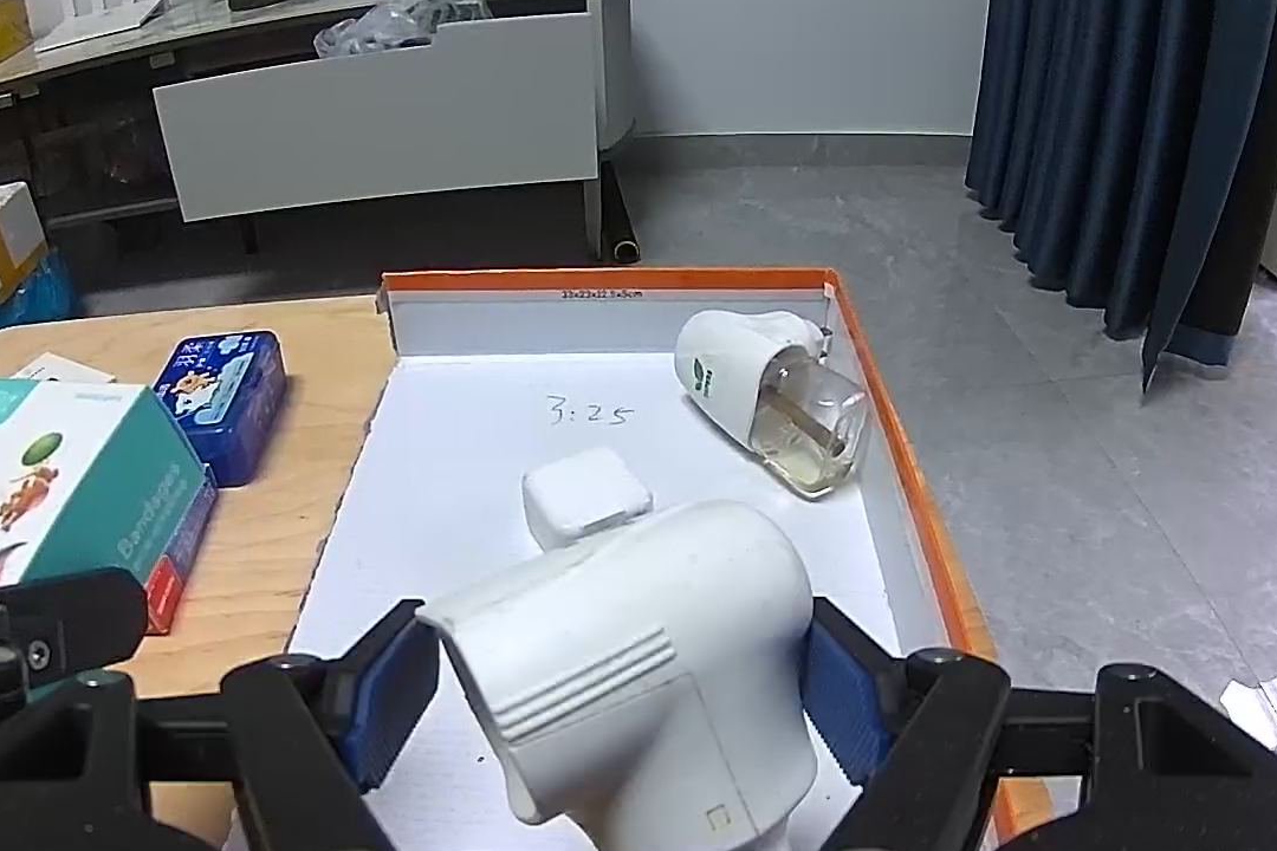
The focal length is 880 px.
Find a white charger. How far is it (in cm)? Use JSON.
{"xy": [587, 507], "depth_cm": 31.5}
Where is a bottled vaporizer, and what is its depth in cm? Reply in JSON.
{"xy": [770, 401], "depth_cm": 35.6}
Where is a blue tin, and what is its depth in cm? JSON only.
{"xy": [222, 389], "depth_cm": 38.4}
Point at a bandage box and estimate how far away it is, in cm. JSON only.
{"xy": [13, 495], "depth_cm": 14.3}
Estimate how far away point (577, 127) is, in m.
1.118
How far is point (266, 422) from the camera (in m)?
0.402
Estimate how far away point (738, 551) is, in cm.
11.7
